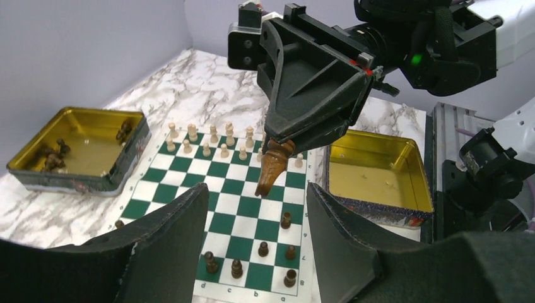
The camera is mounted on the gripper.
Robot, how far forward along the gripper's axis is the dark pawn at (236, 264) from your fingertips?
0.041 metres.
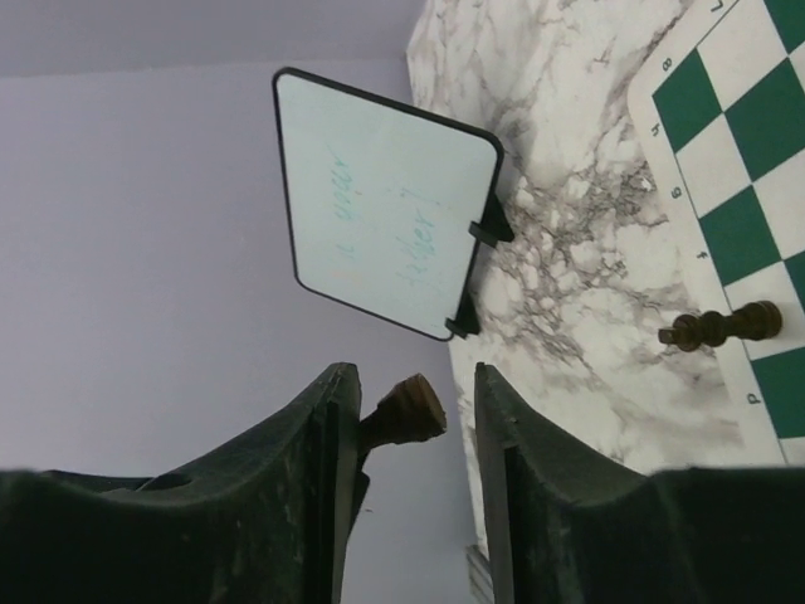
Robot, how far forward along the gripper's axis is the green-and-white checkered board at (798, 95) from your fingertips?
0.120 metres.
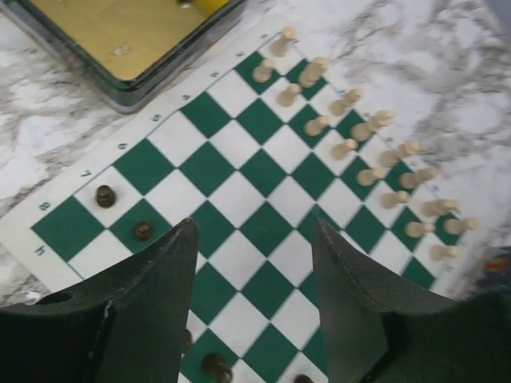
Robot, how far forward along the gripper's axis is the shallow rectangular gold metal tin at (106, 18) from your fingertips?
0.246 metres.
